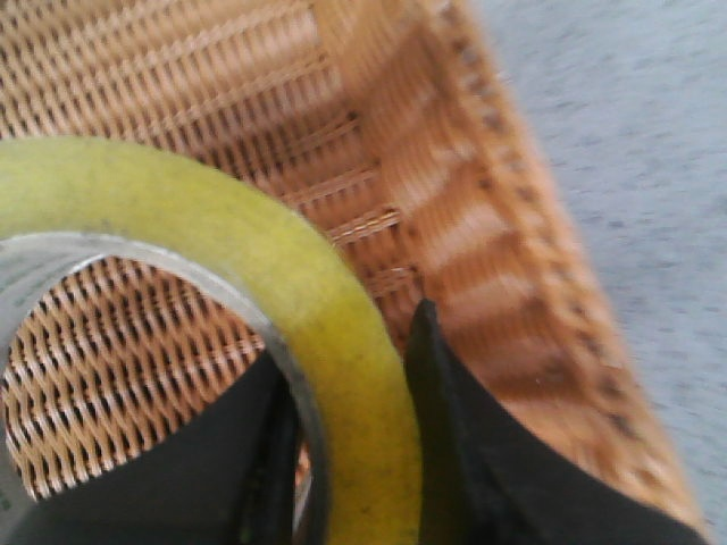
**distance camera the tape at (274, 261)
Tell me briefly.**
Depth: 3.6 in.

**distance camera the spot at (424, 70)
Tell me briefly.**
Depth: 6.5 in.

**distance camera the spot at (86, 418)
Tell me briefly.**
Depth: 8.1 in.

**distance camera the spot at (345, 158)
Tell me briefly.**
Depth: 8.2 in.

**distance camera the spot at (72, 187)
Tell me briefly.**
Depth: 3.4 in.

